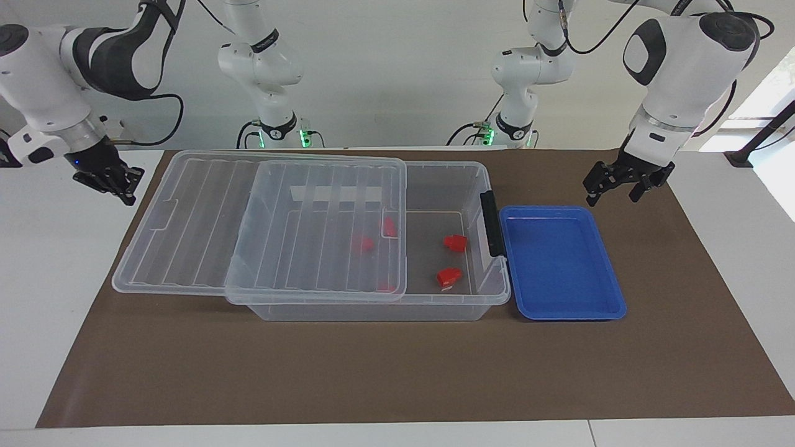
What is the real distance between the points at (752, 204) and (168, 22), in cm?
158.3
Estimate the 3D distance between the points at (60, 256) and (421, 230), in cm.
95.0
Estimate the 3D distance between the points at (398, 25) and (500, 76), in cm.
62.6
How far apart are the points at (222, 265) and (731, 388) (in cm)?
113.8
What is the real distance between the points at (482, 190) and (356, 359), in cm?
50.4
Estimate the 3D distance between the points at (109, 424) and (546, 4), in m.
1.38
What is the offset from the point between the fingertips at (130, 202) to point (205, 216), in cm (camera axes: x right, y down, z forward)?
14.1, 3.0, 3.7
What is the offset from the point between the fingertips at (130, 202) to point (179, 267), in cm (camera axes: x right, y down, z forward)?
12.1, 13.5, -3.0
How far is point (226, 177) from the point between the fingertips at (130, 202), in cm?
19.9
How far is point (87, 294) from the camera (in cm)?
93.1
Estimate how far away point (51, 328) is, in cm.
88.1
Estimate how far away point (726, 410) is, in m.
0.81
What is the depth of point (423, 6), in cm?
148.6
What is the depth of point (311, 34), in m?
1.55
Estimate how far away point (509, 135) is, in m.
1.32
